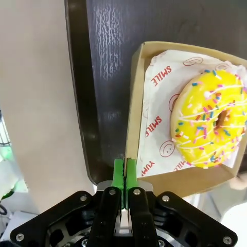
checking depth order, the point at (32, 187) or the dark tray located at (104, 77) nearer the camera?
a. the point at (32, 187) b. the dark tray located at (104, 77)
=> b.
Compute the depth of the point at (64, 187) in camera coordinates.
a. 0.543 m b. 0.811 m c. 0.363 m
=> a.
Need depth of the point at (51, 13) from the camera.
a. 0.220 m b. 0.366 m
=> b.
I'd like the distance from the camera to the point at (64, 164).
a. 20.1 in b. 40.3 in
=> a.
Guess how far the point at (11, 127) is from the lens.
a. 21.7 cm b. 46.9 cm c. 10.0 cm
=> b.
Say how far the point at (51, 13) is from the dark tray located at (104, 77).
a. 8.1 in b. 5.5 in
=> a.
